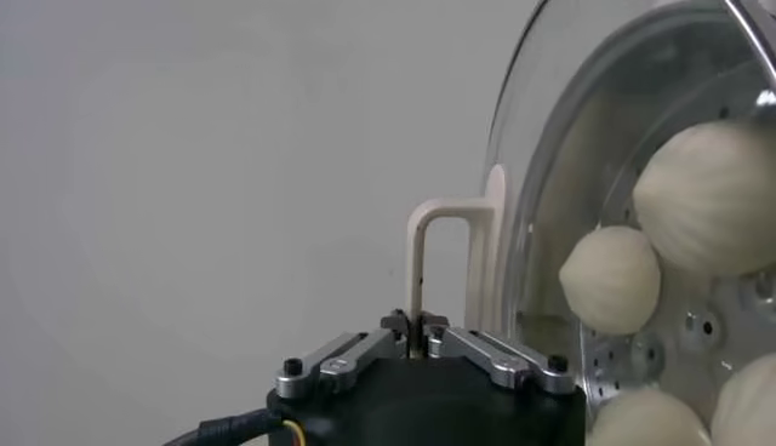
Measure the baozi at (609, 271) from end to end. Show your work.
Physical size ≈ 7.4 cm
Endpoints: (609, 227), (609, 333)
Apparent size = 333 - 227 = 106 px
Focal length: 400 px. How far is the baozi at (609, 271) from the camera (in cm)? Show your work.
Depth = focal length · physical size / apparent size = 400 · 7.4 / 106 = 27.9 cm
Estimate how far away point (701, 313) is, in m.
0.22
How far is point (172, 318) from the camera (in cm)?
54.0
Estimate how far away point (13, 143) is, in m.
0.49
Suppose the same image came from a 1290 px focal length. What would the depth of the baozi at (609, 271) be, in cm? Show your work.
Depth = focal length · physical size / apparent size = 1290 · 7.4 / 106 = 90.1 cm
